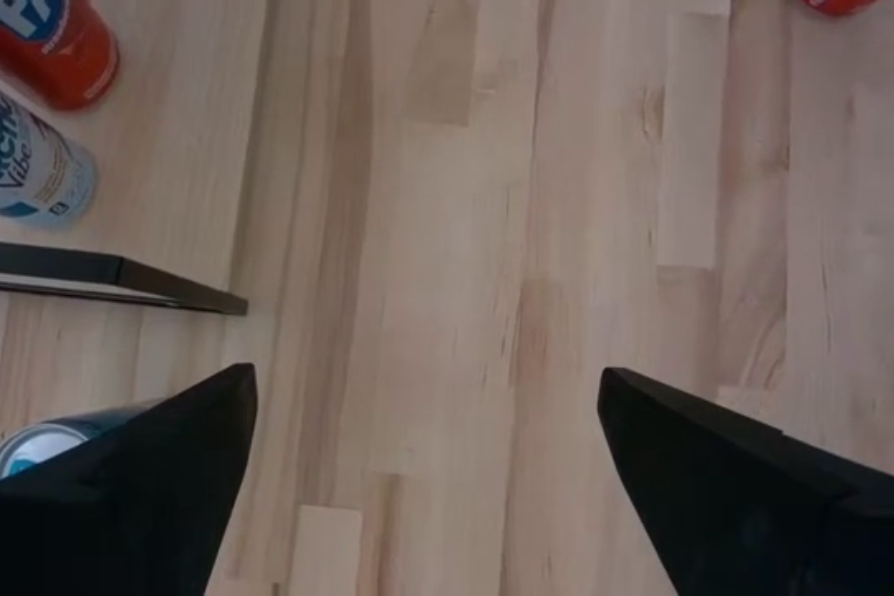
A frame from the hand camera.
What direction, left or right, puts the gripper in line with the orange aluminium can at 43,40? left
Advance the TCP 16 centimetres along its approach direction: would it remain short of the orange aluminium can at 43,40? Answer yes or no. yes
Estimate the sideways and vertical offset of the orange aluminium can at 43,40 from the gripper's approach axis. 18.8 centimetres to the left, then 8.9 centimetres up
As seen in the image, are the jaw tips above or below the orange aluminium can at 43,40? below
